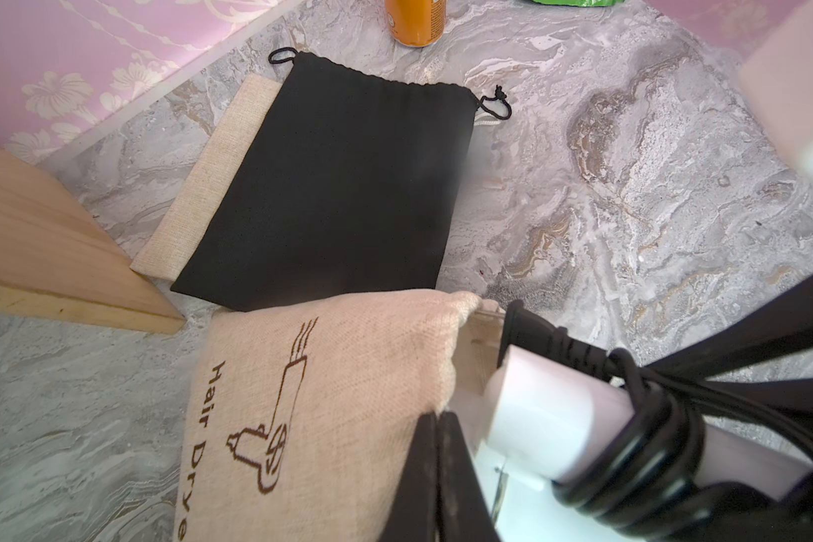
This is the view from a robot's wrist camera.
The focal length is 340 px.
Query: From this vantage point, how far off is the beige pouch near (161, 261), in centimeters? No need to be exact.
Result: Roughly 29cm.
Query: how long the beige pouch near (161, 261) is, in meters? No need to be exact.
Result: Roughly 0.21m.
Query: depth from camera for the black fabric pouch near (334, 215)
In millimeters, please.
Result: Roughly 295mm.
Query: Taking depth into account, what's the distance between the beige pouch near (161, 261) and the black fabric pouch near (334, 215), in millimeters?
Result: Roughly 149mm.
